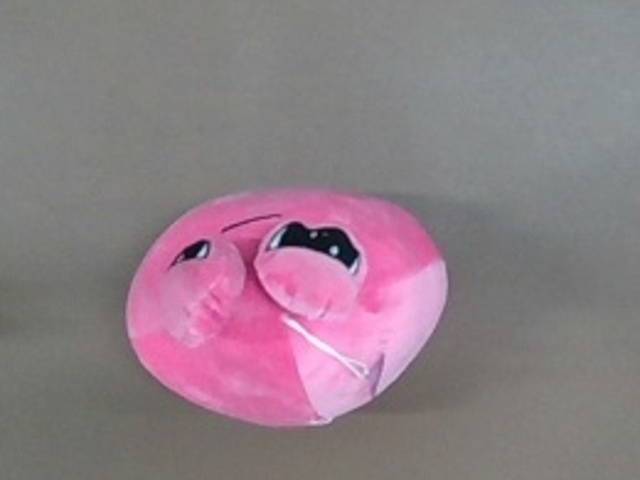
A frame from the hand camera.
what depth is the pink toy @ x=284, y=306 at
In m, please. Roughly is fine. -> Maybe 0.48 metres.
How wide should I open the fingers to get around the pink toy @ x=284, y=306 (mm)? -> About 182 millimetres across.
